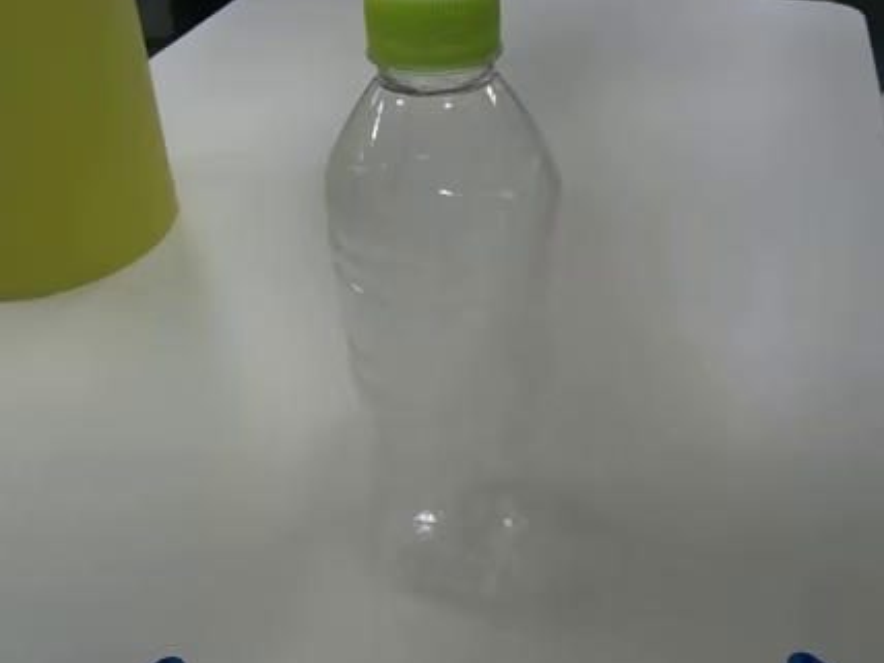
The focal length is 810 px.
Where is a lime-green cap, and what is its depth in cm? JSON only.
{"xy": [422, 19], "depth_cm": 17.6}
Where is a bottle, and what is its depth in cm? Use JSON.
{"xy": [443, 211], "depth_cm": 19.9}
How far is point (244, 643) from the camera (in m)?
0.295
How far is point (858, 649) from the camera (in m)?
0.290
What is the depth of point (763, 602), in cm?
30.5
